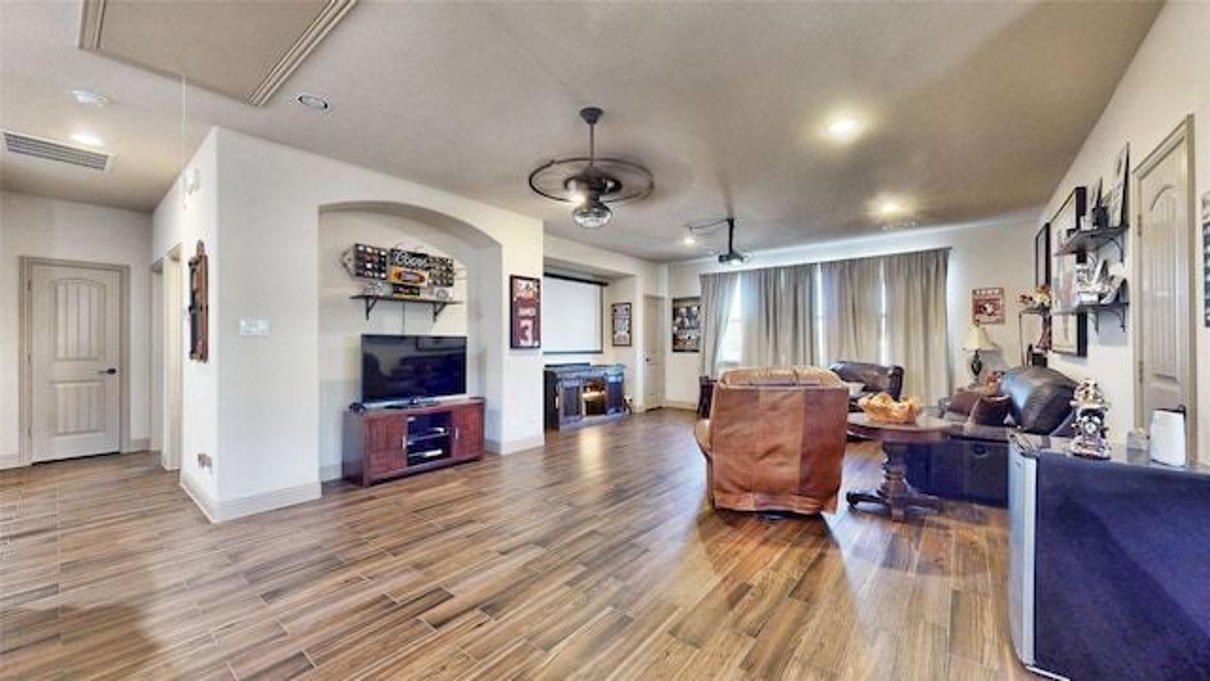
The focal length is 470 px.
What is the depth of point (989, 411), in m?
3.383
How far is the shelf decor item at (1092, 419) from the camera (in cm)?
169.8
